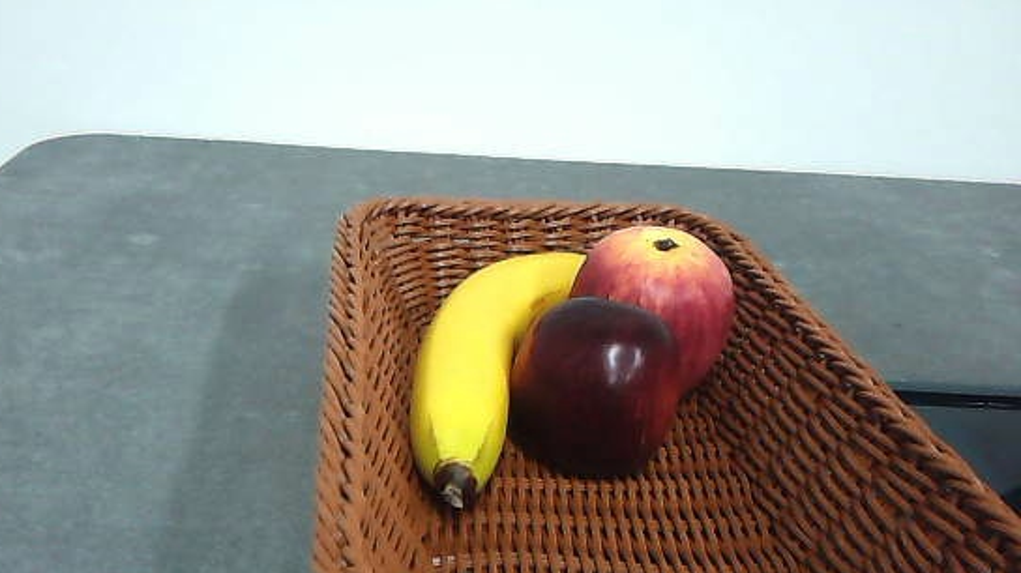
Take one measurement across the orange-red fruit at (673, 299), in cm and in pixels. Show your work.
Real size ≈ 6.7 cm
Edge pixels: (605, 238), (723, 344)
Size in the image = √((723 − 605)² + (344 − 238)²) = 159 px
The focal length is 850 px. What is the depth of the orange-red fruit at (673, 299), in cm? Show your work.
Distance from the camera = focal length × real size / size in the image = 850 × 6.7 / 159 = 35.8 cm
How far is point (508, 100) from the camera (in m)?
0.709
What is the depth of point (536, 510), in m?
0.315
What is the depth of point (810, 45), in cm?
68.9
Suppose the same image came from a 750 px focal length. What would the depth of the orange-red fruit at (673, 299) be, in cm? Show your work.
Distance from the camera = focal length × real size / size in the image = 750 × 6.7 / 159 = 31.6 cm
